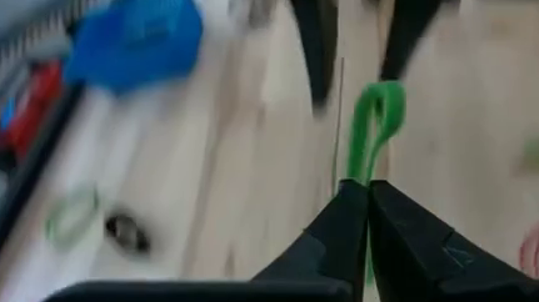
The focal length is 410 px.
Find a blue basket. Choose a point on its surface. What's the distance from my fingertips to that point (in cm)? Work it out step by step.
Where the fingertips would meet: at (367, 196), depth ≈ 11.0 cm
Blue basket: at (119, 60), depth ≈ 43.6 cm
Ahead = object depth − fingertip depth = 43.6 − 11.0 = 32.6 cm
Right of the fingertips ≈ -23.8 cm
Down from the fingertips ≈ -9.0 cm
Total distance = √(ahead² + right² + down²) = √(32.6² + (-23.8)² + (-9.0)²) = 41.4 cm
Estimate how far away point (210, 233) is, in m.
0.339
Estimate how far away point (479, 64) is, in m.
0.337
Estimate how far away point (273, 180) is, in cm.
34.6
